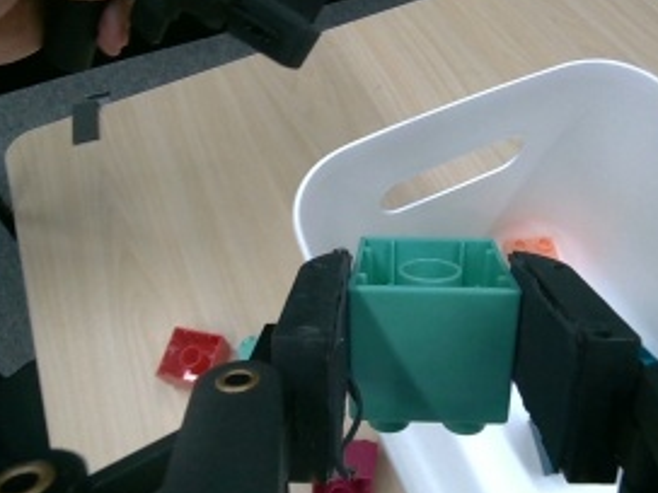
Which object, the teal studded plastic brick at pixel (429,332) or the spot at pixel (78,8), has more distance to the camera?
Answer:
the spot at pixel (78,8)
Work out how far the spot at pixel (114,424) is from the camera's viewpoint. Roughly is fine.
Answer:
~327 mm
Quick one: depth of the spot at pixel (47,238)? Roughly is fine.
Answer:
~404 mm
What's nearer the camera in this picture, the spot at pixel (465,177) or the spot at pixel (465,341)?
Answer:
the spot at pixel (465,341)
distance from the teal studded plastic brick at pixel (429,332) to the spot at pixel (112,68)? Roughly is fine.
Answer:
~1526 mm
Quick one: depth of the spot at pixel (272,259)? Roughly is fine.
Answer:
~372 mm
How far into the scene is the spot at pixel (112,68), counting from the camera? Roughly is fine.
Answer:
~1422 mm
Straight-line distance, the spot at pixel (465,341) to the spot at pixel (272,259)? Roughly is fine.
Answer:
~294 mm
